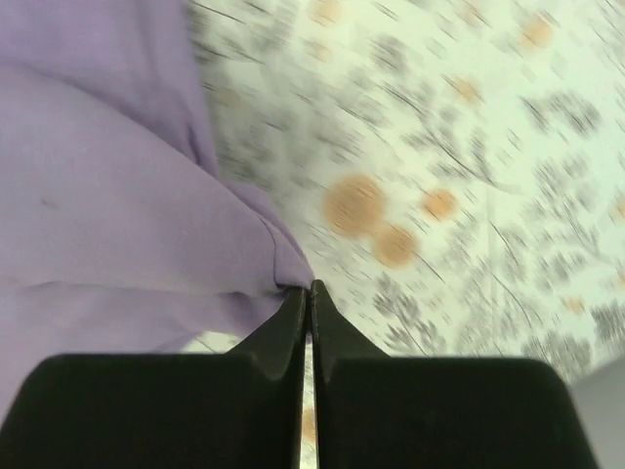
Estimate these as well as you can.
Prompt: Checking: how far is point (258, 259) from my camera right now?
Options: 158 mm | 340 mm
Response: 158 mm

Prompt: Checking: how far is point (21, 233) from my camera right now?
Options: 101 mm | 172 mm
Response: 172 mm

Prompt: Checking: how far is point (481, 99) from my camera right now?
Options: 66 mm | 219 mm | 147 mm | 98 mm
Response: 219 mm

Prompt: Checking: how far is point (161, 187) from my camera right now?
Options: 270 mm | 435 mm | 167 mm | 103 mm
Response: 167 mm

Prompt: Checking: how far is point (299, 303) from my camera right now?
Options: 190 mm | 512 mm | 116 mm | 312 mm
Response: 116 mm

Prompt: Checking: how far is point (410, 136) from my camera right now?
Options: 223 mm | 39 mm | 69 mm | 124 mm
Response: 223 mm

